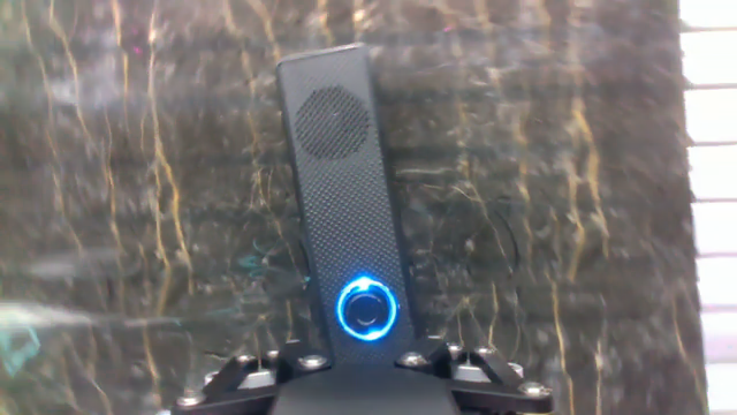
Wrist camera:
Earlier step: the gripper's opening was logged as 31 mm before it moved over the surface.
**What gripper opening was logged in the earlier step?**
The logged gripper opening was 31 mm.

**Find the distance between the knob near 369,308 and the camera. I need it in mm.**
309 mm

**How far into the scene is the speaker near 341,190, counting from the camera in mm?**
312 mm

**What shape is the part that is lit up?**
The lit part is a circular ring.

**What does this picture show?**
A dark, textured device with a round grille and a glowing blue ring lies on a dark marbled surface with golden veins, with black gripper parts at the bottom edge.

